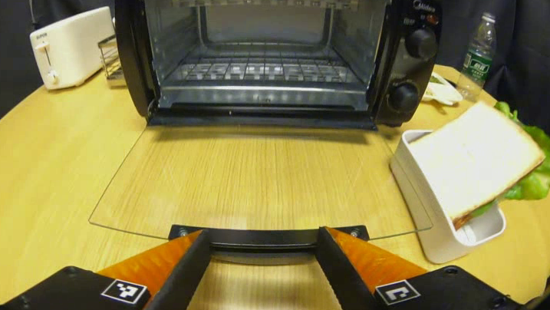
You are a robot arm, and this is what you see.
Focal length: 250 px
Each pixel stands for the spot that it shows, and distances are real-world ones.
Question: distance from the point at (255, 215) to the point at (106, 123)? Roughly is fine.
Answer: 25 centimetres.

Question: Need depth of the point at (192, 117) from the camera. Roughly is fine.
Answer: 26 centimetres.

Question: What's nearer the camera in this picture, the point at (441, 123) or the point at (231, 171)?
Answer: The point at (231, 171).

